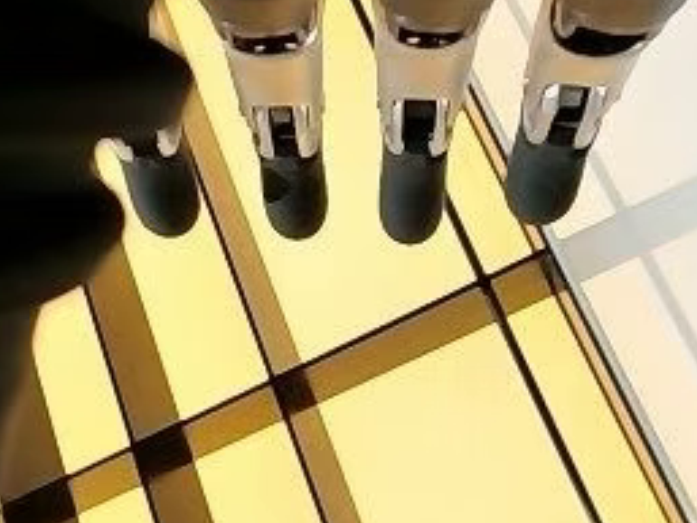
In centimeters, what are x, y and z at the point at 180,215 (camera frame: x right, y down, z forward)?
(-3.4, -0.9, 17.9)

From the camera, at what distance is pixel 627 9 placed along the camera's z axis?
0.108 m

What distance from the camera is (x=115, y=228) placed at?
70 millimetres

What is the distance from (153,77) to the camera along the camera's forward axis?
0.221 feet

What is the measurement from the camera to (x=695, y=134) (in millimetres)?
241

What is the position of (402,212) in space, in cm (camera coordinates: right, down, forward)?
(1.1, -0.9, 17.8)

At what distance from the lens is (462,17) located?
0.425 ft

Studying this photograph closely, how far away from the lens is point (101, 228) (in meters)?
0.068

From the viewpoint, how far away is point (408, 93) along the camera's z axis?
0.151m

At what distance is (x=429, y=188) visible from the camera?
0.172 metres

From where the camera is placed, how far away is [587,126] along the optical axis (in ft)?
0.460

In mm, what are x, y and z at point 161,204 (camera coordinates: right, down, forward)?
(-37, -11, 173)
